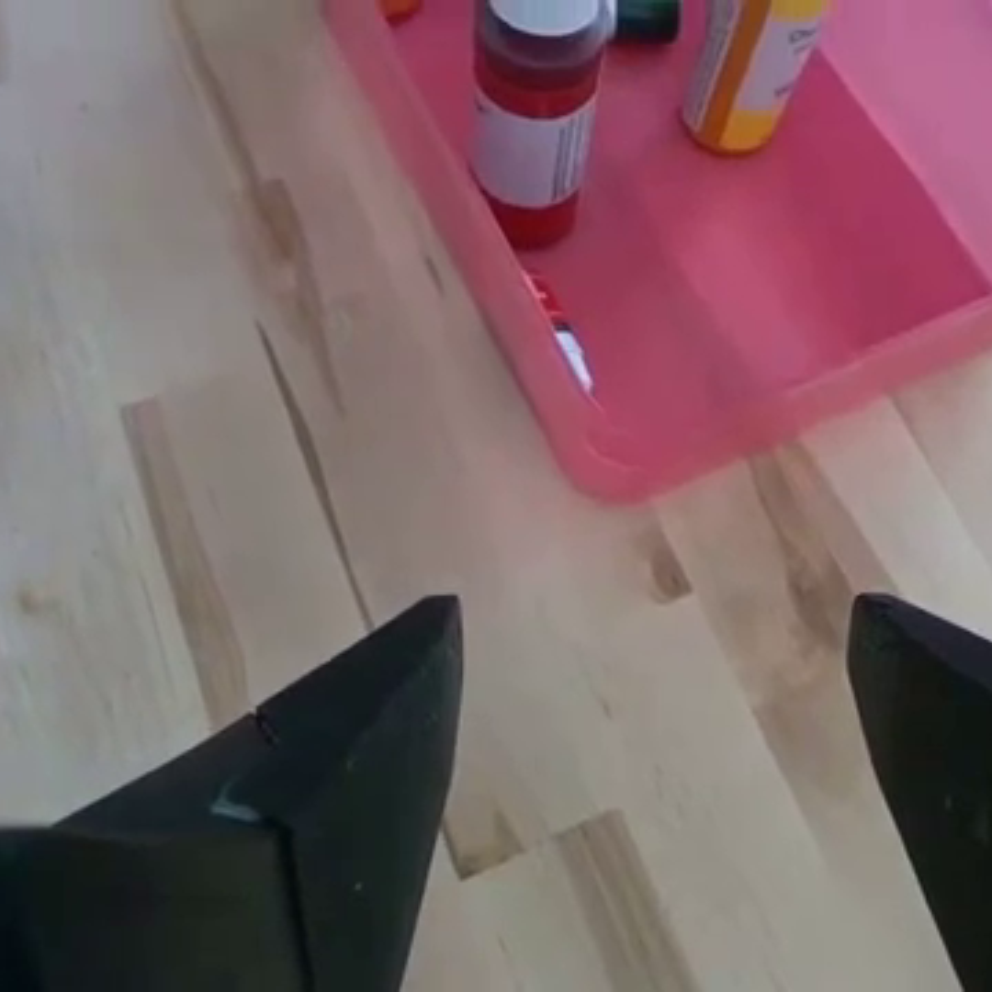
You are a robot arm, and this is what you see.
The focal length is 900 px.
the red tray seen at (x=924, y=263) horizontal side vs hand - Right.
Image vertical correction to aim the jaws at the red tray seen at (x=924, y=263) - Up.
